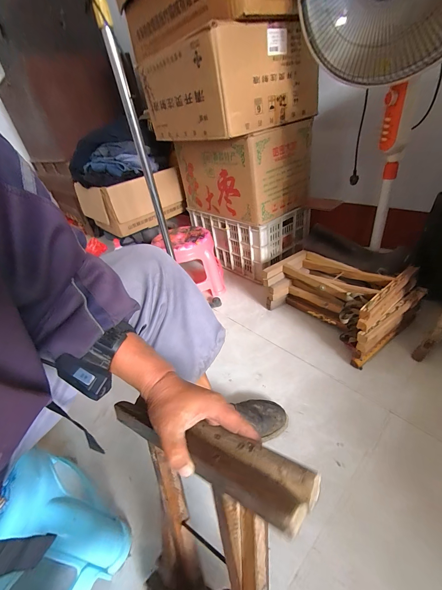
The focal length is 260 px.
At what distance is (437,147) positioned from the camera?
2.980 ft

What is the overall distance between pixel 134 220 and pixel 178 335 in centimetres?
95.7

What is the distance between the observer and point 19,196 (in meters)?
0.245

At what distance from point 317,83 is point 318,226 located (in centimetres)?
50.3

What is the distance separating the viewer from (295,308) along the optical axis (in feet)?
3.295

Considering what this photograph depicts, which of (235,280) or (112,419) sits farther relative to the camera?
(235,280)

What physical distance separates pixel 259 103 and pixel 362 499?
1.047 meters

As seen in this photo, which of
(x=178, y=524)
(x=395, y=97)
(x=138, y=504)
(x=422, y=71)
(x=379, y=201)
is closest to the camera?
(x=178, y=524)

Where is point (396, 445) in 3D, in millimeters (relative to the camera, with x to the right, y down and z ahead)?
(386, 332, 573)

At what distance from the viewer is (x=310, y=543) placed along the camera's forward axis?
1.526ft

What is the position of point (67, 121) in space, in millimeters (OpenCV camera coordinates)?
(-975, -1105, 1653)

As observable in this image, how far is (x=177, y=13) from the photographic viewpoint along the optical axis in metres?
0.793

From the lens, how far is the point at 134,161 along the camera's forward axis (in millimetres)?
1196

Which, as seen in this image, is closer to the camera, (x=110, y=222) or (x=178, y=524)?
(x=178, y=524)

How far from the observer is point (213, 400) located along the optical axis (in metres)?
0.310

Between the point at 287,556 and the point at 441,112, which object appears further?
the point at 441,112

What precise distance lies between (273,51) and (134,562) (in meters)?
1.299

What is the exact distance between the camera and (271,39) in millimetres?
759

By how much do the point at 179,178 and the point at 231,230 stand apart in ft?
1.379

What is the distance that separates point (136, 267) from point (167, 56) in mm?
823

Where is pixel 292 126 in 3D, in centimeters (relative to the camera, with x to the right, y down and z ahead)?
(25.5, -60.0, 92.7)

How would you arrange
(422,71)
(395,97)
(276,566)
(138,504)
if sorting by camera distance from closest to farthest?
1. (276,566)
2. (138,504)
3. (422,71)
4. (395,97)

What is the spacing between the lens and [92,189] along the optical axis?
3.817 ft
